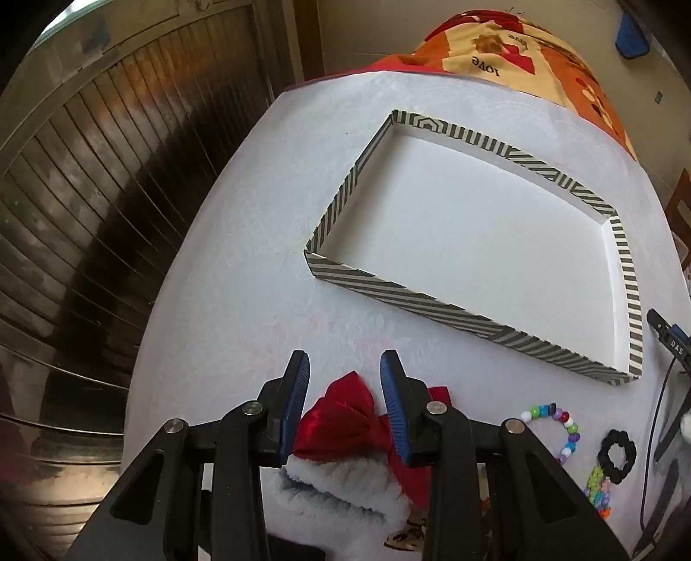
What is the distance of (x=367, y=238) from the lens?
0.219 meters

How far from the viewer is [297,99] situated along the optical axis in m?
0.319

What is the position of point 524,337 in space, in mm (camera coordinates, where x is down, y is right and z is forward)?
(31, 117, 144)

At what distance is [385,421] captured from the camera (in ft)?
0.477

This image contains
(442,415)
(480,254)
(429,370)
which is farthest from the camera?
(480,254)

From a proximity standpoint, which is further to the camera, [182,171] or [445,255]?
[182,171]

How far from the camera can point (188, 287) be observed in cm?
20.7

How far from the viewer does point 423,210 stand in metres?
0.231

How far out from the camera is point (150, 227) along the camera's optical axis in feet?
0.907

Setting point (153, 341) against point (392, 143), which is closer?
point (153, 341)

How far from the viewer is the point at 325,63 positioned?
541mm

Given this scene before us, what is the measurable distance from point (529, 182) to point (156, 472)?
39.1 centimetres

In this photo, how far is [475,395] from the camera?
162mm

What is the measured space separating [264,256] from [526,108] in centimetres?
41.9

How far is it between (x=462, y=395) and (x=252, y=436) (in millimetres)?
150

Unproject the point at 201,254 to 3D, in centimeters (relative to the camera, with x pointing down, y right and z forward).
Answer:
(-3.2, -13.5, 22.1)

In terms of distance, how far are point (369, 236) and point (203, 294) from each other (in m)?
0.151

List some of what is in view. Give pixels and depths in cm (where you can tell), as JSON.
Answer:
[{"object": "striped cardboard tray", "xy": [415, 298], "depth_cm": 17.0}, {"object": "wooden shutter", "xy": [87, 194]}, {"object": "satin red bow", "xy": [346, 421], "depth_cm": 14.3}]
